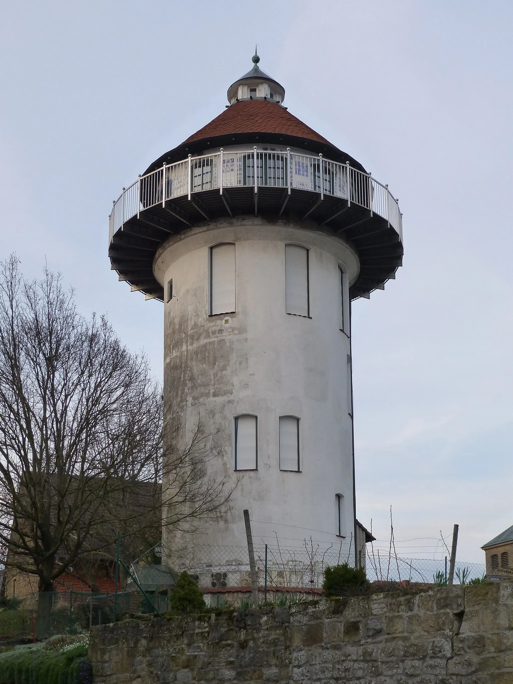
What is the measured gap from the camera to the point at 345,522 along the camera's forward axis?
79.3 ft

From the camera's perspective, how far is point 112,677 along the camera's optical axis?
14570 mm

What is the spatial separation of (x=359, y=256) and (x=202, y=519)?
30.6ft

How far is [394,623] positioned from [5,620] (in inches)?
539

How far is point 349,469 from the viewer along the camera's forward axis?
24781mm

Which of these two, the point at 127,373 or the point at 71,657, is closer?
the point at 71,657

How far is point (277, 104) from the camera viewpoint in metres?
29.3

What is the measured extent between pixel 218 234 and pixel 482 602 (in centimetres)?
1669

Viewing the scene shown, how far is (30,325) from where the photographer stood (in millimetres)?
22609

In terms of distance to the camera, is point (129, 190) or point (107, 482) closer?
point (107, 482)

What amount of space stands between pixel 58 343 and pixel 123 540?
17.3 ft

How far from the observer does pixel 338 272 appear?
85.3ft

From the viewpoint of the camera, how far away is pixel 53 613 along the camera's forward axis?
1892 centimetres

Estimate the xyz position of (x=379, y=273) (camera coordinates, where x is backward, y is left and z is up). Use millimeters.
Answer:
(-28969, -3749, 2102)

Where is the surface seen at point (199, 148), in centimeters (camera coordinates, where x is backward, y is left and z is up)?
(-2552, 154, 520)

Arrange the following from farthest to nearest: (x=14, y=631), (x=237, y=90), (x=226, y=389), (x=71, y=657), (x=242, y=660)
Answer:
(x=237, y=90) → (x=226, y=389) → (x=14, y=631) → (x=71, y=657) → (x=242, y=660)

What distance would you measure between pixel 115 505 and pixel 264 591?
1020 centimetres

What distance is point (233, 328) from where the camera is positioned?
2420 cm

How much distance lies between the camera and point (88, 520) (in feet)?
70.6

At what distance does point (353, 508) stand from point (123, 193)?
10.6 metres

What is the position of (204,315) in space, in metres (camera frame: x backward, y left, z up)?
(-24.72, 1.35, 0.70)

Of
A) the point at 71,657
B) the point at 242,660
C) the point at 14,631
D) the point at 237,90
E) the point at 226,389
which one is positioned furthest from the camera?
the point at 237,90
